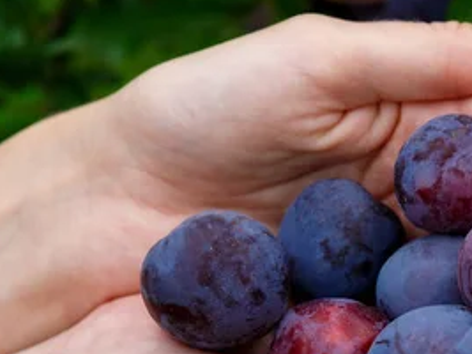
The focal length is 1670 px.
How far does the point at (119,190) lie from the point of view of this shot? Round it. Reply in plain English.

0.56 m, roughly.

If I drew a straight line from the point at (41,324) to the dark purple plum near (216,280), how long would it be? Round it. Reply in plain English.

Looks like 0.13 m.

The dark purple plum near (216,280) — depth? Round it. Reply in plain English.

Approximately 0.46 m.

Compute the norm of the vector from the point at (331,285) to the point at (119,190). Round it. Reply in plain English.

Close to 0.11 m.

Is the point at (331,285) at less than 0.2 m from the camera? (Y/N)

N

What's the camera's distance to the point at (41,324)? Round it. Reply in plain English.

About 0.56 m from the camera.

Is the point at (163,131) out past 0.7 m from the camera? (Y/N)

N

